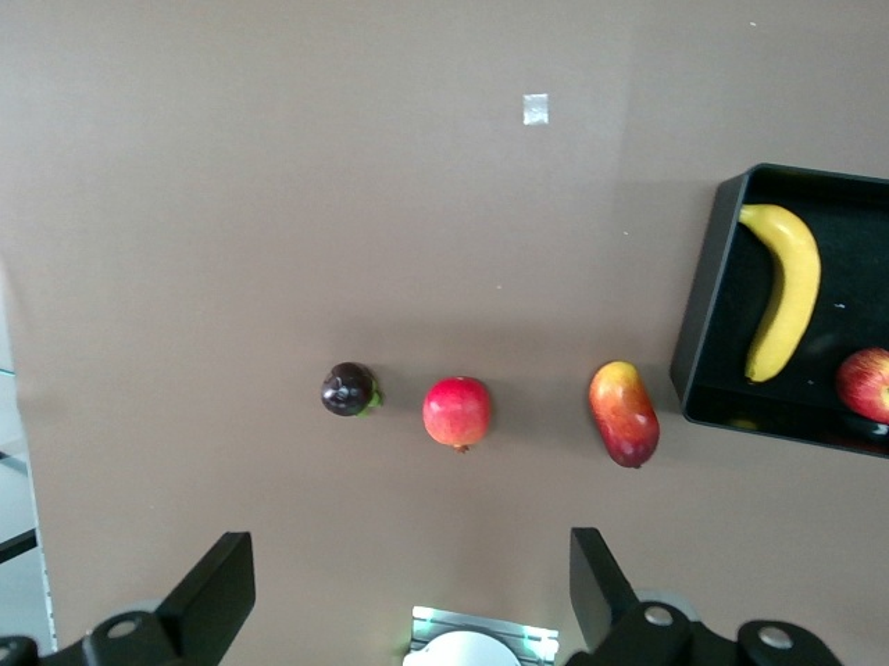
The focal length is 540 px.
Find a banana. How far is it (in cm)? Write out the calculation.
Location: (785, 285)
Edge pixels: (778, 206), (784, 367)
Apparent size = sqrt((784 - 778)**2 + (367 - 206)**2) = 161 px
True size ~ 16.3 cm
Depth = focal length * true size / apparent size = 540 * 16.3 / 161 = 54.7 cm
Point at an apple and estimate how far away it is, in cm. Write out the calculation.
Location: (864, 383)
Edge pixels: (862, 350), (862, 416)
Apparent size = 416 - 350 = 66 px
True size ~ 6.7 cm
Depth = focal length * true size / apparent size = 540 * 6.7 / 66 = 54.8 cm
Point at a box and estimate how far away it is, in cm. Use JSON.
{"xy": [702, 328], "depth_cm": 51.6}
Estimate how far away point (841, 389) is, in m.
0.551
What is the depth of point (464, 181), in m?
0.586
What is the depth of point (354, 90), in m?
0.579
